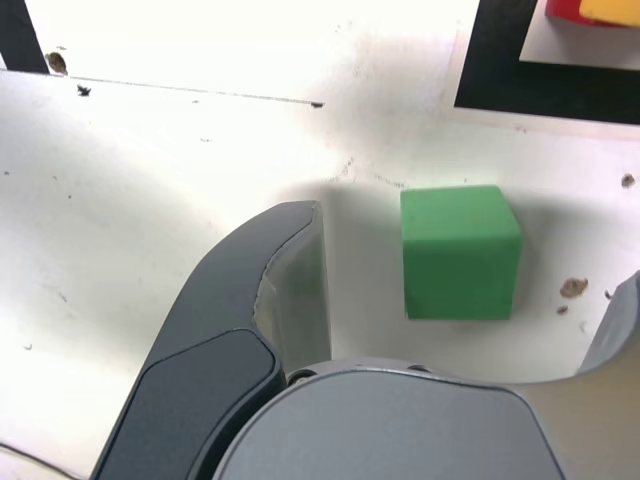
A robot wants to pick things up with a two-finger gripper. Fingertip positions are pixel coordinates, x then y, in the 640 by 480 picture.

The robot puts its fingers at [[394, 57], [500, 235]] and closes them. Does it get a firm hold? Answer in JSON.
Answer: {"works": false, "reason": "finger_hits_object"}

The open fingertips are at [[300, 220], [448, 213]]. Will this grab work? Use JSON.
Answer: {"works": false, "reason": "finger_hits_object"}

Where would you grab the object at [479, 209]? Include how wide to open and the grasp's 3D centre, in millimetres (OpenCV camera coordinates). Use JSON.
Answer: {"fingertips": [[375, 240], [528, 237]], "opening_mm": 63, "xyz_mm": [56, -1, 166]}

